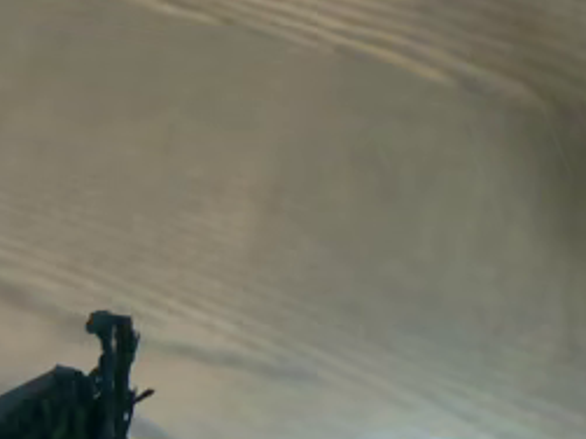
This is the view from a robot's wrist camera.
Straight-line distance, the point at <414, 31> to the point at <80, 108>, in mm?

211 mm

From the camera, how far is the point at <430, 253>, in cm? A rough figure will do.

42 cm

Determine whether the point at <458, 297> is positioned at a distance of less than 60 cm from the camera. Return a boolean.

true

